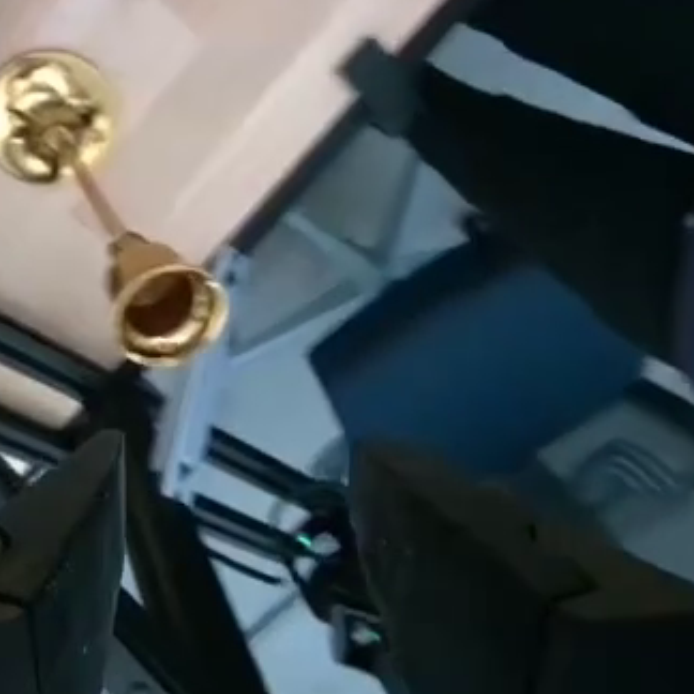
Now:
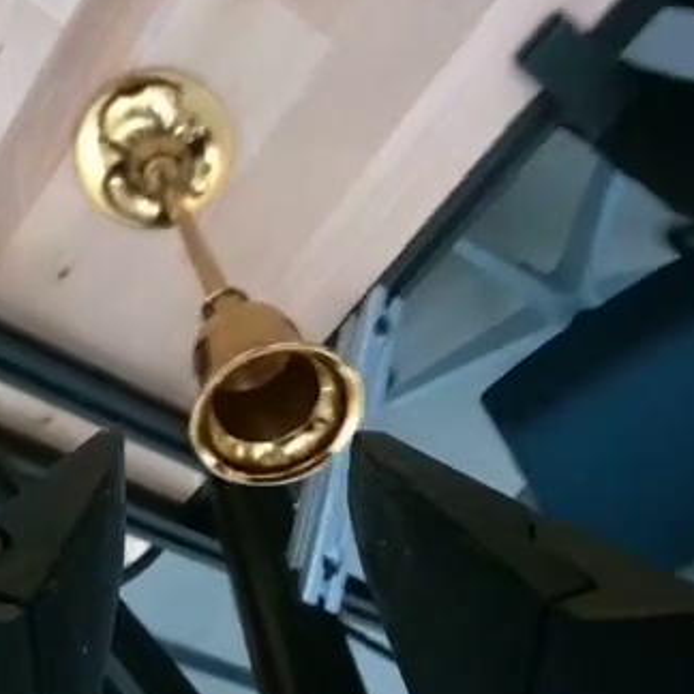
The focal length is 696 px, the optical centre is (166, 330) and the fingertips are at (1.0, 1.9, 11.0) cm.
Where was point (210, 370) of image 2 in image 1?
[121, 287]
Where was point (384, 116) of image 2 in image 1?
[239, 105]
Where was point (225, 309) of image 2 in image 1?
[129, 246]
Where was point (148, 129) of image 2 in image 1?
[49, 101]
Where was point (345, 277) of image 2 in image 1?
[202, 236]
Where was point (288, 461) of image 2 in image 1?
[173, 348]
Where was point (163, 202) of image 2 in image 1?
[57, 163]
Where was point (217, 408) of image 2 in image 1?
[128, 315]
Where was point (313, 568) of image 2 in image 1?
[171, 470]
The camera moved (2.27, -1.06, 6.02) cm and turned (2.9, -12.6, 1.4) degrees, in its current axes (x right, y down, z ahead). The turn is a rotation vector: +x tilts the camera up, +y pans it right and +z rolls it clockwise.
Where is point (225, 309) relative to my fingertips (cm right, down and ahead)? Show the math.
In image 1: (129, 246)
Lens distortion: small
Without the rotation = (129, 246) rotated by (-2.9, 12.6, -1.4) degrees = (281, 280)
Disparity in x = 281 - 225 = 56 px
Pixels from centre = 281 - 166 = 115 px
Depth = (focal length * move right - pixels from centre * move ahead) / disparity = (696 * 2.27 - 115 * 6.02) / 56 = (1579.92 - 692.3) / 56 = 887.62 / 56 = 15.9 cm
Right of the camera = (x - centre x) * depth / focal length = (225 - 166) * 15.9 / 696 = 1.3 cm
Down from the camera = (y - centre y) * depth / focal length = (309 - 330) * 15.9 / 696 = -0.5 cm
From the fingertips = (right, down, depth) - fingertips = (1.3, -0.5, 15.9) - (1.0, 1.9, 11.0) = (0.3, -2.4, 4.9) cm
Between the fingers? no
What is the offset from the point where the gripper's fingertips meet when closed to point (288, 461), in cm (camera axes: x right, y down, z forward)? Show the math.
In image 1: (173, 348)
Lens distortion: small
Without the rotation = (173, 348) rotated by (-2.9, 12.6, -1.4) degrees = (330, 382)
Disparity in y = 382 - 461 = -79 px
Pixels from centre = 382 - 330 = 52 px
Depth = (focal length * move down - pixels from centre * move ahead) / disparity = (696 * (-1.06) - 52 * 6.02) / (-79) = (-737.76 - 313.04) / (-79) = -1050.8 / (-79) = 13.3 cm
Right of the camera = (x - centre x) * depth / focal length = (288 - 166) * 13.3 / 696 = 2.3 cm
Down from the camera = (y - centre y) * depth / focal length = (461 - 330) * 13.3 / 696 = 2.5 cm
From the fingertips = (right, down, depth) - fingertips = (2.3, 2.5, 13.3) - (1.0, 1.9, 11.0) = (1.3, 0.6, 2.3) cm
Between the fingers? no
